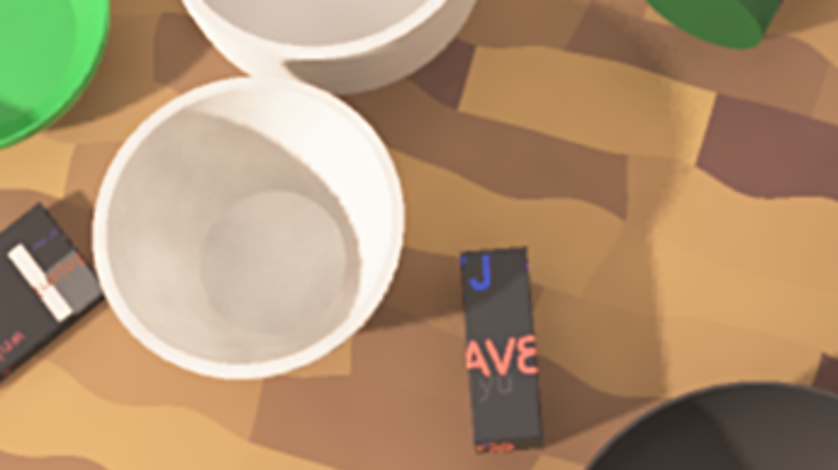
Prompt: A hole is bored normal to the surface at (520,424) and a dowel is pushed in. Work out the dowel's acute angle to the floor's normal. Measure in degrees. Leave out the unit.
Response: 2

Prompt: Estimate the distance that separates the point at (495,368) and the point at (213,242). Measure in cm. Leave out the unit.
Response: 12.2

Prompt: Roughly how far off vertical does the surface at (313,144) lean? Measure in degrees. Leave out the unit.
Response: 26

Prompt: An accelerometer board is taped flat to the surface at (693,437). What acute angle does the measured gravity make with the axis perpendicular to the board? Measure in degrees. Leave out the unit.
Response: 46

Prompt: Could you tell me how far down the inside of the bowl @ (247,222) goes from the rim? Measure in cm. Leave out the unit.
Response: 5.1

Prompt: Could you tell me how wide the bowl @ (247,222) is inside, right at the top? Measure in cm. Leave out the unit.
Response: 10.0

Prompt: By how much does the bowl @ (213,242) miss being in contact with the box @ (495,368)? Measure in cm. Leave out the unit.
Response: 2.5

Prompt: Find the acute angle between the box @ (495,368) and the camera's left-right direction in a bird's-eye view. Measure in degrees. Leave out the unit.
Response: 87

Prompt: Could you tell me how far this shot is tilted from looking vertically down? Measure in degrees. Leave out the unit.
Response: 17

